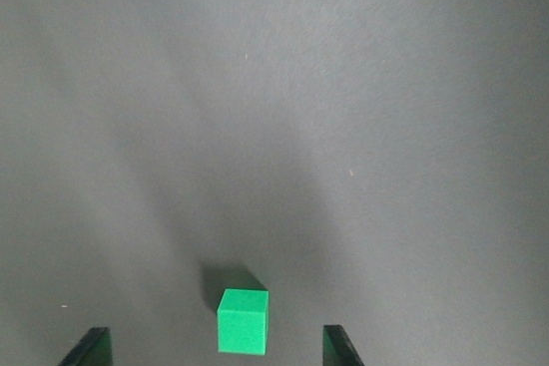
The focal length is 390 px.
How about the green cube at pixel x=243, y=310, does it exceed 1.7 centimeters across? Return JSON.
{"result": true}
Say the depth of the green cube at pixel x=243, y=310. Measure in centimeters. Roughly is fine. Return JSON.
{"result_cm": 28}
